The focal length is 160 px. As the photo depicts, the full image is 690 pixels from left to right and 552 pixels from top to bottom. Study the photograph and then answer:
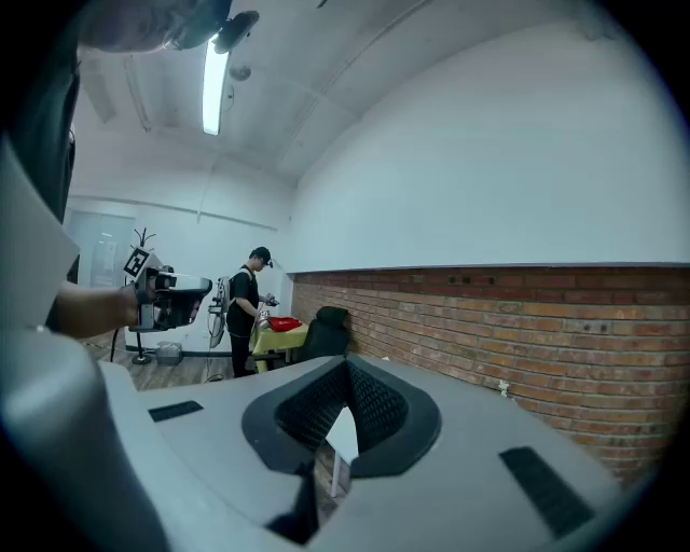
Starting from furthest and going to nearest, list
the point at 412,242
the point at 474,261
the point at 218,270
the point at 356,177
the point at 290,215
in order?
the point at 290,215, the point at 218,270, the point at 356,177, the point at 412,242, the point at 474,261

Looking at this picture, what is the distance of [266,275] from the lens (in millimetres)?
2474

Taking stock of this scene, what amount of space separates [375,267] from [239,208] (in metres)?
2.434

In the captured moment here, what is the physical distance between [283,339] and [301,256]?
1.041 metres

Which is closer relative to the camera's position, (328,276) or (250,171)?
(328,276)

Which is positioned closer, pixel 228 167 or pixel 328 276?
pixel 328 276

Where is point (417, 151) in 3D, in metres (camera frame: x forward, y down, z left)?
(0.821, -0.778, -0.453)

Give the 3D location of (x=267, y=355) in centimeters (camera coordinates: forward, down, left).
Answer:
(128.5, 70.4, 68.5)

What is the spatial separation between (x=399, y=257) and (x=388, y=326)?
1.558ft

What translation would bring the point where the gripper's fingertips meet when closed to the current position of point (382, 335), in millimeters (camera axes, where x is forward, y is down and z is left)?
(978, 365, -265)

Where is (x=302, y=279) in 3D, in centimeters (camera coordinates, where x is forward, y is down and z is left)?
(233.8, 5.5, 62.5)

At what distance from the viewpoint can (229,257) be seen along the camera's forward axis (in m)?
2.118

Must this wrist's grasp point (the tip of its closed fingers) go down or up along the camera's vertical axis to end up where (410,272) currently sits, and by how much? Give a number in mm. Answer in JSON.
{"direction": "up", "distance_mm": 77}

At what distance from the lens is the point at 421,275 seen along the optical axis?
0.916 m

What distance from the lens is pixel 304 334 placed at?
1.740 metres

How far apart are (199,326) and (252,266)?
1.325 m

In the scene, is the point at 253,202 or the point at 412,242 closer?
the point at 412,242

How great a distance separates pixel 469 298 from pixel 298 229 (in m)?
2.248

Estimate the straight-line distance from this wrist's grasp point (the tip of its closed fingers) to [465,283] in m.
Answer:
0.853

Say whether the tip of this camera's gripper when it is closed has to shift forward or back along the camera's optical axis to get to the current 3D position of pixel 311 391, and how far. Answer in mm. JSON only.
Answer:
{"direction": "back", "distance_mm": 35}

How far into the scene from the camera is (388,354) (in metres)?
1.014

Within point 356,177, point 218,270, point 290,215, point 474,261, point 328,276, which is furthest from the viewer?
point 290,215

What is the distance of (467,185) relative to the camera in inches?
23.47

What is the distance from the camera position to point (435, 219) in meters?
0.729

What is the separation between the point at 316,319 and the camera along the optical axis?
1552 millimetres

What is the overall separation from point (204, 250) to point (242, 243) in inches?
22.48

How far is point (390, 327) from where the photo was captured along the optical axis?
3.409ft
